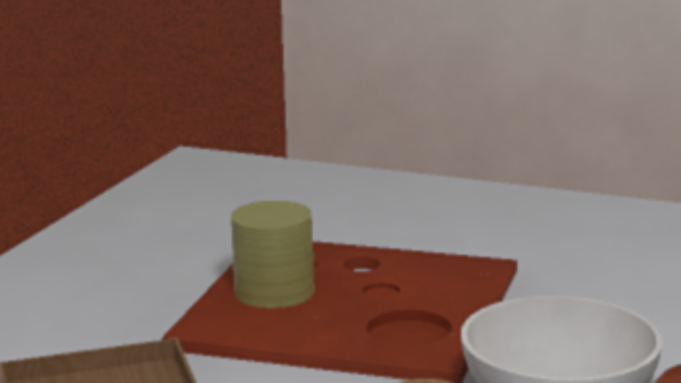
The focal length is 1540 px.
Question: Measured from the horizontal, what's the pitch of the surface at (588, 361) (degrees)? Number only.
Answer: 46

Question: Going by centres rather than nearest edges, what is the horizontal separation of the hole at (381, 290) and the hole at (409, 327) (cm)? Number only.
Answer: 6.0

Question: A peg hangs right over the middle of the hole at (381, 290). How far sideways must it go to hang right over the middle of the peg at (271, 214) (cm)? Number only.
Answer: 7.0

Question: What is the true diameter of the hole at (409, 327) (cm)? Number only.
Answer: 5.3

